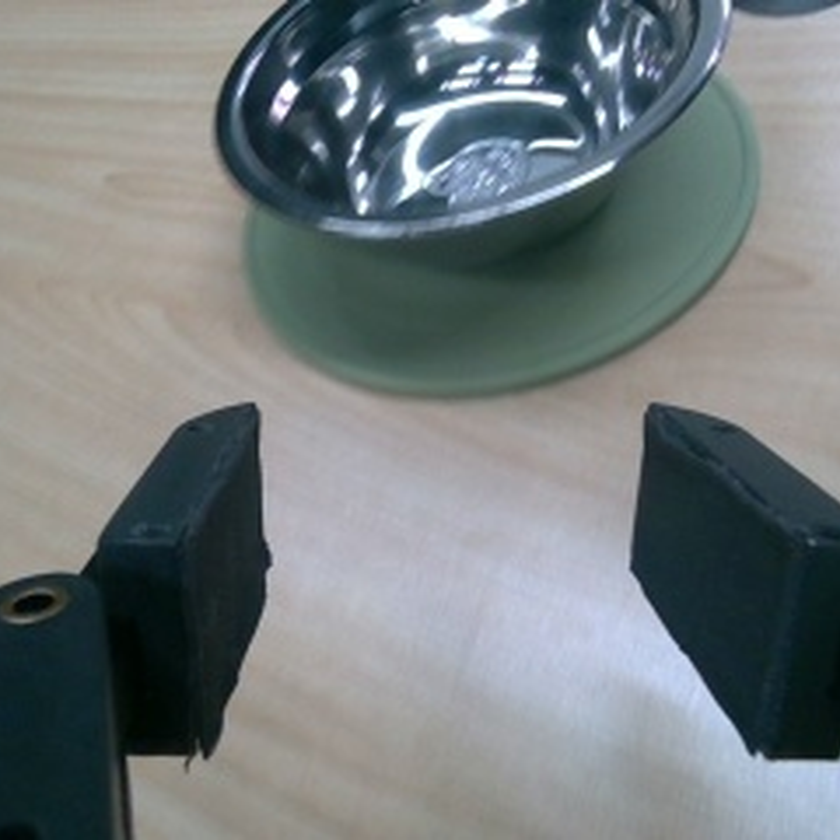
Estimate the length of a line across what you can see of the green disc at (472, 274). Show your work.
Actual size ≈ 13.8 cm
Edge pixels: (279, 331), (753, 194)
Apparent size = √((753 - 279)² + (331 - 194)²) = 493 px
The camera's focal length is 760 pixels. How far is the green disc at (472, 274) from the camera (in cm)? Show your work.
Distance = focal length × actual size / apparent size = 760 × 13.8 / 493 = 21.3 cm
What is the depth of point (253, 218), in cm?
26.1
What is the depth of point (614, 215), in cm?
21.5
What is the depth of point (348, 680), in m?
0.17
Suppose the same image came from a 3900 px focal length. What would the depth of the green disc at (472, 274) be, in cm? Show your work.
Distance = focal length × actual size / apparent size = 3900 × 13.8 / 493 = 109.2 cm
